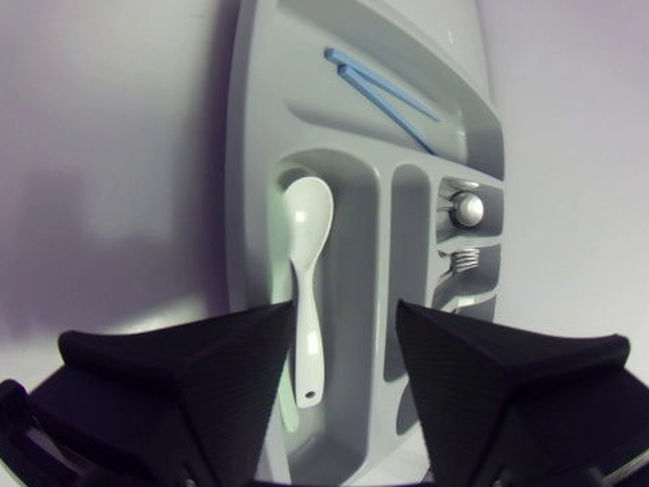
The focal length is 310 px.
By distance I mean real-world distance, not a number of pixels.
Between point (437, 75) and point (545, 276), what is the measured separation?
0.524 meters

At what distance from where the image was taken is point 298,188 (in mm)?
134

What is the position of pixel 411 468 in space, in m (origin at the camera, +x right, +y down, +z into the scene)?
(0.128, 0.359, 0.375)

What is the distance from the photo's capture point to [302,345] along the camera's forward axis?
156 mm

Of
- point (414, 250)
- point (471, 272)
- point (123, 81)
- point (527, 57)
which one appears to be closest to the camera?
point (123, 81)

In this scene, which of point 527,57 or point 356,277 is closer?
point 356,277

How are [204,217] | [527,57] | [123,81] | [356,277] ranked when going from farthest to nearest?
[527,57] → [356,277] → [204,217] → [123,81]

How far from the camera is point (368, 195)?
14.0 centimetres

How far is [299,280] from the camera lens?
0.153m

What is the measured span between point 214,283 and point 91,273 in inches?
2.08

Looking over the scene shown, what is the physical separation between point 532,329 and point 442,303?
43.9 cm

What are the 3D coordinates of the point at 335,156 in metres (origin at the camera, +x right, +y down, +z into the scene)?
(0.004, -0.036, 0.122)

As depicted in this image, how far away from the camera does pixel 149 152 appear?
95 mm

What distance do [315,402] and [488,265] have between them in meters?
0.290

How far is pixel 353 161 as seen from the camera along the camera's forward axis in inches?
5.02

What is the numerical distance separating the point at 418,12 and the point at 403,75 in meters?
0.127

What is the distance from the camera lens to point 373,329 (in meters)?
0.148

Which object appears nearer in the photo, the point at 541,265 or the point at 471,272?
the point at 471,272

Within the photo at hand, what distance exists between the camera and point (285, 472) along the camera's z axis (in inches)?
4.62

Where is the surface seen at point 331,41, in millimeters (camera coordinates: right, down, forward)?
(2, -118, 152)

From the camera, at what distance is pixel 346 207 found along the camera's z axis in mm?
148

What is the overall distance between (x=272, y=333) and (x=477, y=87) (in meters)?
0.268

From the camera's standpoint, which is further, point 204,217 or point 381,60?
point 381,60
